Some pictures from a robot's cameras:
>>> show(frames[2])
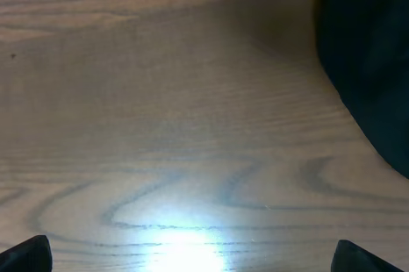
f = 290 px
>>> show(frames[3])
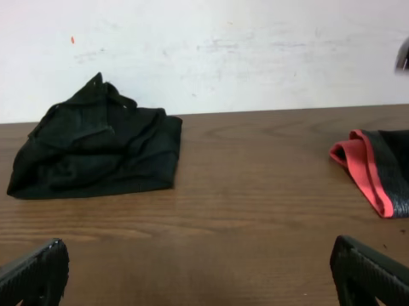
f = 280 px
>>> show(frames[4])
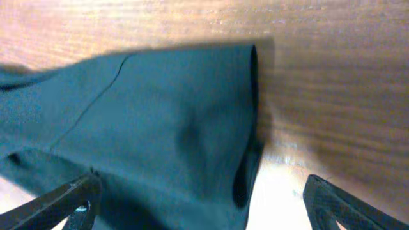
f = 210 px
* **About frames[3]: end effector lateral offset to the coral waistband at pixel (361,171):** right by 0.24 m
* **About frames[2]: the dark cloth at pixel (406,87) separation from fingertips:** 0.28 m
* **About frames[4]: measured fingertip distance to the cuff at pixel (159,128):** 0.07 m
